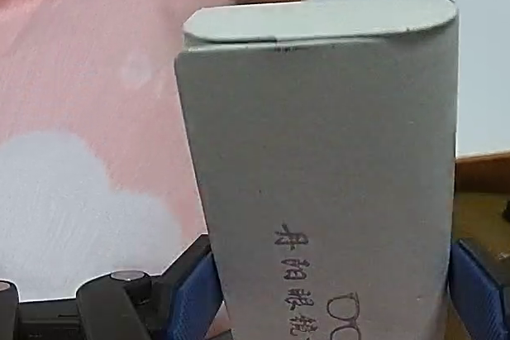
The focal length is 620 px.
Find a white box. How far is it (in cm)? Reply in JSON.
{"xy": [320, 112], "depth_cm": 10.5}
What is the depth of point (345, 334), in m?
0.126
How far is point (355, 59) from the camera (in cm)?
9.9
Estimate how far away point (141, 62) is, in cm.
25.3
